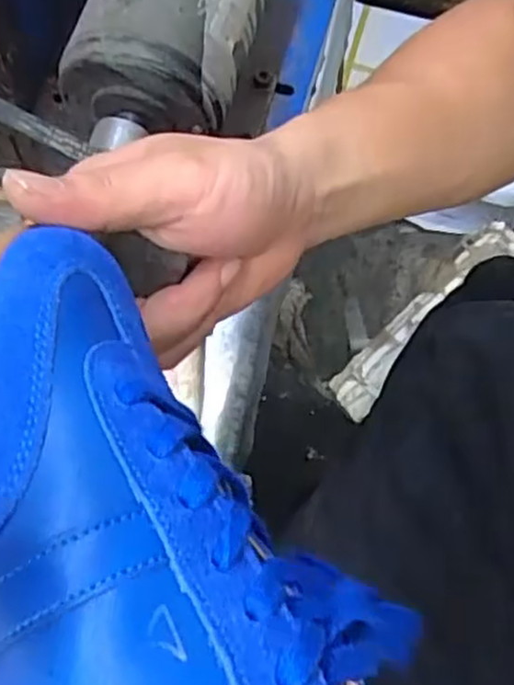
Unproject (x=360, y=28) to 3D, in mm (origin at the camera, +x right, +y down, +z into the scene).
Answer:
(178, -547, 1284)

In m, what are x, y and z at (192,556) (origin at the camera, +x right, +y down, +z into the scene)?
(-0.015, 0.049, 0.169)

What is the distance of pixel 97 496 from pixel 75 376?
32 mm

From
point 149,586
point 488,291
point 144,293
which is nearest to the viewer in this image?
point 149,586

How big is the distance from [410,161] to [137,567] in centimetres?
25.4

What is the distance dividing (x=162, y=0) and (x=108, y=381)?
0.760 feet

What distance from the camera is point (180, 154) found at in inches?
9.76

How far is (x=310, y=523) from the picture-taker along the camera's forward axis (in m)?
0.483

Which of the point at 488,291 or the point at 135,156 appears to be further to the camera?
the point at 488,291

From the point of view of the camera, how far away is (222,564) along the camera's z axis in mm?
171

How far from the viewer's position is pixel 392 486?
1.501ft

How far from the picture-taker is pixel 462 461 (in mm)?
442

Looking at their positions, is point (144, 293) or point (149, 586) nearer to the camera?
point (149, 586)

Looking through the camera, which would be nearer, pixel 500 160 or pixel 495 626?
pixel 500 160

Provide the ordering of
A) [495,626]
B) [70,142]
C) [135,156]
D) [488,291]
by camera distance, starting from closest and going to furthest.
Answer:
[135,156] → [70,142] → [495,626] → [488,291]

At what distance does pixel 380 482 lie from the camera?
0.462 meters

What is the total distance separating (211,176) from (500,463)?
272mm

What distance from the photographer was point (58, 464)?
171mm

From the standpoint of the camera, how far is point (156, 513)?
0.561ft

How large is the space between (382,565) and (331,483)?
0.198ft

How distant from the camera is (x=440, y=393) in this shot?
0.455 metres

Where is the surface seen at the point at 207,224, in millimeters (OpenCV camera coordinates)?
(-18, -41, 252)

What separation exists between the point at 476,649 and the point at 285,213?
292 millimetres
